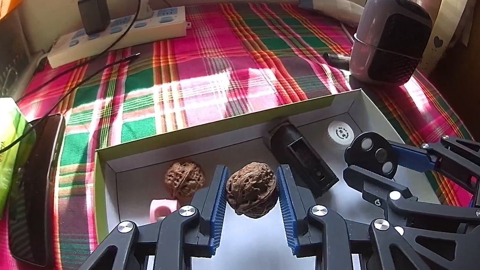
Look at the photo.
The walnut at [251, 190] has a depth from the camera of 9.8 centimeters.
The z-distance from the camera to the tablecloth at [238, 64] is 24.4 centimeters.
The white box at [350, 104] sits 20.0 centimeters from the camera.
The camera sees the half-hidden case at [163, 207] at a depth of 11.2 centimeters.
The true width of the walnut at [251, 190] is 2.8 centimeters.
